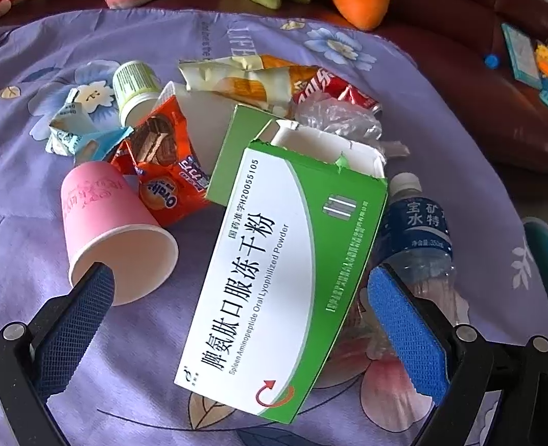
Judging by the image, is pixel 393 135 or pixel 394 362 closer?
pixel 394 362

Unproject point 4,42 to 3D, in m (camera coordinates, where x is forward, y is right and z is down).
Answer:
(0.338, -0.483, -0.311)

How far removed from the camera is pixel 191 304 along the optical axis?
8.56 inches

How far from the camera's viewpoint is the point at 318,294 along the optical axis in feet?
0.506

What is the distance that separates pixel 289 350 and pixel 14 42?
62.2cm

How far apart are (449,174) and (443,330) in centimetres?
34.3

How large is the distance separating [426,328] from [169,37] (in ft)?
1.665

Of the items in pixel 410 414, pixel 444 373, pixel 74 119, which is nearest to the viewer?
pixel 444 373

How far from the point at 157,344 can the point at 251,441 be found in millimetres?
91

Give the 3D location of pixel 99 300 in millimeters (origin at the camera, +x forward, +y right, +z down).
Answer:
(92, -57, 28)

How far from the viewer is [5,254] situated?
0.630 feet

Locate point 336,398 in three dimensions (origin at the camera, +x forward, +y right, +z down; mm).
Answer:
(198, 47, 127)

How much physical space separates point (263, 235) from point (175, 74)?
312 millimetres

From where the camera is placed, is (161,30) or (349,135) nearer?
(349,135)

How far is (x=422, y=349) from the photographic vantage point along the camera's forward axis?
0.251ft

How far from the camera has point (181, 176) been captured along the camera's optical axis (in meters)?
0.219

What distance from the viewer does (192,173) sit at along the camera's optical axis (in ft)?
0.714

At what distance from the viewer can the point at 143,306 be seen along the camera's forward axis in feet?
0.682

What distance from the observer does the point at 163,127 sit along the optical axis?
21.8cm

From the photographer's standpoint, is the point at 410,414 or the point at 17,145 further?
the point at 17,145

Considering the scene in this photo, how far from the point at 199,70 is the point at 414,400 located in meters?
0.313

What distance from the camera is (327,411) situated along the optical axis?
19.1 cm

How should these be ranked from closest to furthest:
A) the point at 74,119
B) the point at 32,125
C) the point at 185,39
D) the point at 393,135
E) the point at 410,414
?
the point at 410,414 → the point at 74,119 → the point at 32,125 → the point at 393,135 → the point at 185,39
